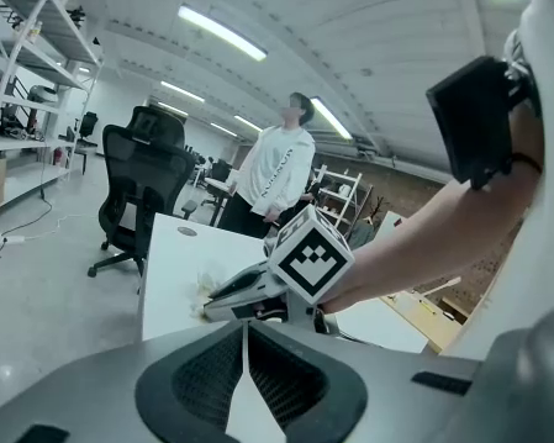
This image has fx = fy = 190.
Has pixel <264, 116> got more than 10 m of space between it and the camera? Reply YES or NO.
NO
The tissue at pixel <209, 285>: more than 0.2 m from the lens or not? Reply YES or NO.
YES
Please determine how far apart the tissue at pixel <209, 285> and pixel <125, 281> are.
approx. 1.24 m
Pixel <238, 93> or pixel <212, 67>: which one is farther away from the camera?
pixel <238, 93>
I want to know how far pixel <337, 222> is from pixel <121, 99>.
approx. 6.62 m
Distance from camera: which is greater, pixel <121, 99> or pixel <125, 281>?
pixel <121, 99>
Would pixel <159, 184> be more than 1.5 m from the camera in this shot? Reply YES or NO.
NO
Where along the depth axis is pixel <337, 222>, counting from the camera?
approx. 3.89 m
